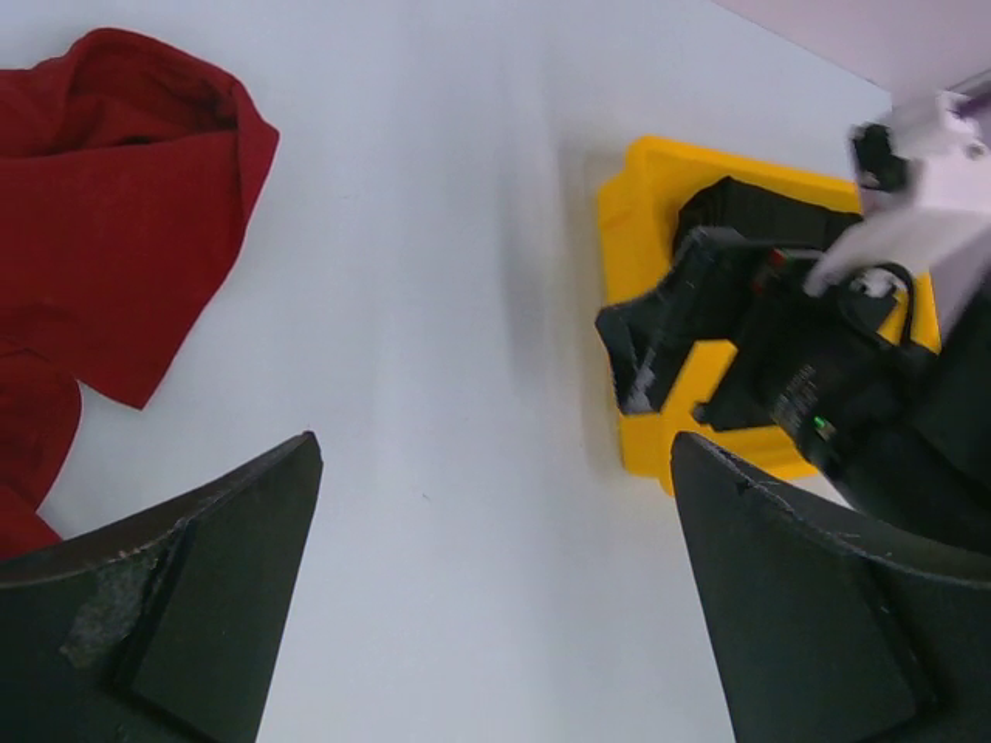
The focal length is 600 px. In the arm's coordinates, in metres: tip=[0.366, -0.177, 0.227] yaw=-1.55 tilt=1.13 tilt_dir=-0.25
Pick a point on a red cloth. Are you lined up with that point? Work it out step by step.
Red cloth: pixel (140, 150)
Spot straight below the gripper: (307, 468)
Error right in the image ≈ -0.092 m
Error up in the image ≈ 0.140 m
Image right, in the arm's axes = (cos(yaw), sin(yaw)) = (cos(-1.55), sin(-1.55)) = (0.021, -1.000)
Image up, in the arm's axes = (-sin(yaw), cos(yaw)) = (1.000, 0.021)
Move = error right × image right + error up × image up = -0.092 × (0.021, -1.000) + 0.140 × (1.000, 0.021) = (0.138, 0.095) m
Goal = tip + move = (0.366, -0.177) + (0.138, 0.095) = (0.504, -0.082) m
Distance to move = √(0.138² + 0.095²) = 0.168 m
Lined up (within 0.02 m)? 0.168 ≥ 0.02, so no
